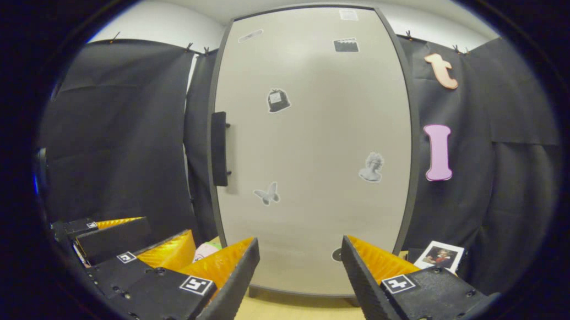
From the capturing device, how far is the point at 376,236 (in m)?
0.246

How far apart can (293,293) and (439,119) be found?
0.845 meters

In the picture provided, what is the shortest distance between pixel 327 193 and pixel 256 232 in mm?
162

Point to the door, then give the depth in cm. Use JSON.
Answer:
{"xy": [314, 150], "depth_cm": 26.7}

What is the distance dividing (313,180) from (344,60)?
0.236 m

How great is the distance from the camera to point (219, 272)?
80 mm

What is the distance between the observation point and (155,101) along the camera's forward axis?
77.2 centimetres

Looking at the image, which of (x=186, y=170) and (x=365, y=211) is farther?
(x=186, y=170)

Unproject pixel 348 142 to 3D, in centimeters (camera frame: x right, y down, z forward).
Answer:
(9.4, -3.1, 25.2)

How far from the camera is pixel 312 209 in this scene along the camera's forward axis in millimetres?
275

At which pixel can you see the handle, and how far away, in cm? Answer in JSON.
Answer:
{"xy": [219, 148], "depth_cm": 28.3}

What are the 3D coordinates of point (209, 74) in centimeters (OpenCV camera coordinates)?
(-48.3, -62.1, 92.8)

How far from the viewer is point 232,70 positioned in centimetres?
30.2

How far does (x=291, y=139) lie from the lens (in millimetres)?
277

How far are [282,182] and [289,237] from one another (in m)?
0.117

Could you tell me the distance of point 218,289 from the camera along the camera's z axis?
6.2cm

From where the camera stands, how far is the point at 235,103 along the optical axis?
301 mm
